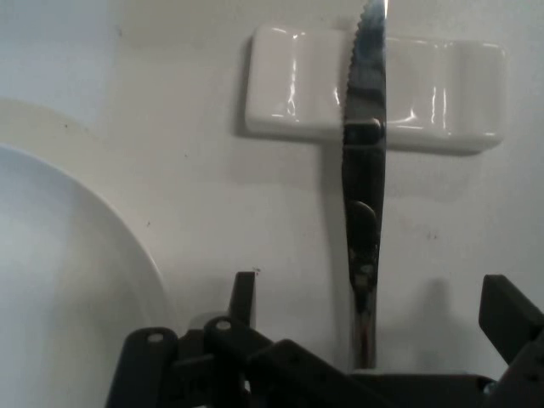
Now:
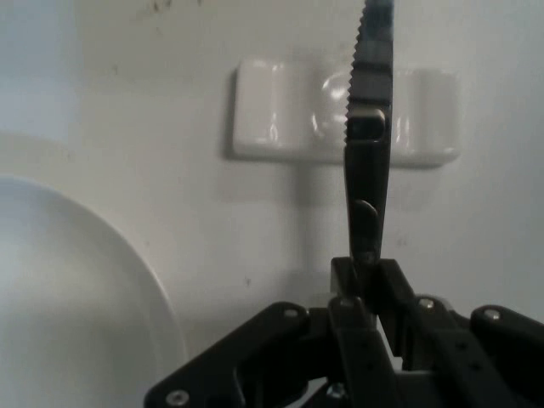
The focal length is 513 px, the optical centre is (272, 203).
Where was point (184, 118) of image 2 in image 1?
[195, 90]
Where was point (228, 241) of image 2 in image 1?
[237, 227]
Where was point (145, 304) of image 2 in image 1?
[143, 292]
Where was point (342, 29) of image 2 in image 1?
out of view
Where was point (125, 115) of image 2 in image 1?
[130, 84]
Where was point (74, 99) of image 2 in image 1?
[76, 65]
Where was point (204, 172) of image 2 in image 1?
[214, 150]
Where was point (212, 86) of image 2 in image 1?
[227, 55]
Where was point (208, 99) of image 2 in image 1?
[221, 69]
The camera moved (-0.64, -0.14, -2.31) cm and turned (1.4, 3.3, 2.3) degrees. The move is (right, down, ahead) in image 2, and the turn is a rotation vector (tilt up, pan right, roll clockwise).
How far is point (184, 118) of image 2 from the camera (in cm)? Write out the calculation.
Same point in image 1: (195, 90)
Lens distortion: small
Without the rotation = (195, 90) rotated by (-1.4, -3.3, -2.3) degrees = (161, 106)
Shift in x = 161 - 184 = -23 px
Pixels from centre = 161 - 272 = -111 px
Depth = (focal length × move right - pixels from centre × move ahead) / shift = (513 × (-0.64) - (-111) × (-2.31)) / (-23) = (-328.32 - 256.41) / (-23) = -584.73 / (-23) = 25.4 cm
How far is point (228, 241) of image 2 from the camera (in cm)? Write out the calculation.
Same point in image 1: (237, 227)
Lens distortion: small
Without the rotation = (237, 227) rotated by (-1.4, -3.3, -2.3) degrees = (208, 242)
Shift in x = 208 - 228 = -20 px
Pixels from centre = 208 - 272 = -64 px
Depth = (focal length × move right - pixels from centre × move ahead) / shift = (513 × (-0.64) - (-64) × (-2.31)) / (-20) = (-328.32 - 147.84) / (-20) = -476.16 / (-20) = 23.8 cm
